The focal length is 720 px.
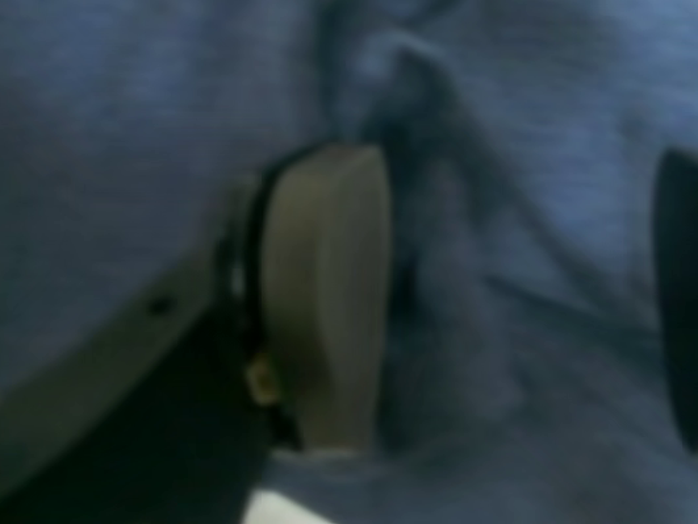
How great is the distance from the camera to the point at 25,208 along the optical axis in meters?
0.169

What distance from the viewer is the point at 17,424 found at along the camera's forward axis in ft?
0.228

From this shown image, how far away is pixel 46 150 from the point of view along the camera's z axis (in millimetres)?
166

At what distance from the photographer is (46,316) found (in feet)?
0.551

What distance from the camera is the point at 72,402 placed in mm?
72

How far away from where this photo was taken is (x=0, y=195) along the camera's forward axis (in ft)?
0.558

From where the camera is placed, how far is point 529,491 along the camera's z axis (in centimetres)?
14.6

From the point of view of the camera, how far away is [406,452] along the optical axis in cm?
15.4
